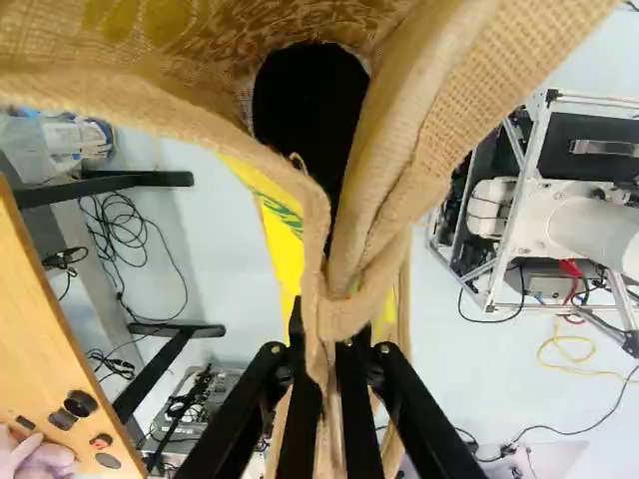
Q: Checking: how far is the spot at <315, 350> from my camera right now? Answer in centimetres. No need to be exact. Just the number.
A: 12
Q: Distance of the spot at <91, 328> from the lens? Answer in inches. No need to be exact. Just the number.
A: 51
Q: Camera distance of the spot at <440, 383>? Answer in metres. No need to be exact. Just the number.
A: 1.51
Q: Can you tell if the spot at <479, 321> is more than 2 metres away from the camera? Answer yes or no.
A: No
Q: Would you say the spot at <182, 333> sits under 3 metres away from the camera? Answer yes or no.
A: Yes
